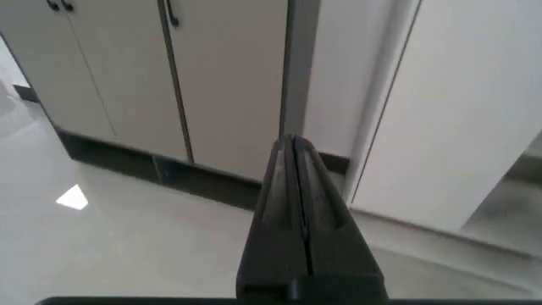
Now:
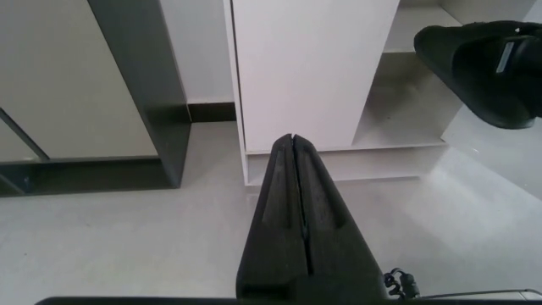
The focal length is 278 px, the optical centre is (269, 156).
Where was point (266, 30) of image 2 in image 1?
[416, 116]
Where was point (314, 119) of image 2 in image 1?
[430, 198]
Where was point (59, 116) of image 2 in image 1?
[219, 137]
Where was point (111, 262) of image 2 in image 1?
[211, 263]
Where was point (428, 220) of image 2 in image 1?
out of view
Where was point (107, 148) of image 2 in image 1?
[239, 169]
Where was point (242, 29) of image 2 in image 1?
[395, 111]
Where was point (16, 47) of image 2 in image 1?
[219, 86]
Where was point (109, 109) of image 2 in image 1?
[257, 142]
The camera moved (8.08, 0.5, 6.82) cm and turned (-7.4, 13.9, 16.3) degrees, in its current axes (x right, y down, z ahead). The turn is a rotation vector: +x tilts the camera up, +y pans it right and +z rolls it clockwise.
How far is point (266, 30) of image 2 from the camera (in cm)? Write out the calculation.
Same point in image 1: (416, 116)
Lens distortion: small
With the camera's turn undone = (416, 116) rotated by (7.4, -13.9, -16.3) degrees = (322, 55)
Disparity in x = 322 - 266 = 56 px
Pixels from centre = 322 - 269 = 53 px
Depth = (focal length × move right - pixels from centre × move ahead) / disparity = (278 × 8.08 - 53 × 6.82) / 56 = (2246.24 - 361.46) / 56 = 1884.78 / 56 = 33.7 cm
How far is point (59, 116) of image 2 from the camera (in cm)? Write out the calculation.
Same point in image 1: (219, 137)
Lens distortion: small
With the camera's turn undone = (219, 137) rotated by (7.4, -13.9, -16.3) degrees = (135, 124)
Disparity in x = 135 - 59 = 76 px
Pixels from centre = 135 - 269 = -134 px
Depth = (focal length × move right - pixels from centre × move ahead) / disparity = (278 × 8.08 - (-134) × 6.82) / 76 = (2246.24 - (-913.88)) / 76 = 3160.12 / 76 = 41.6 cm
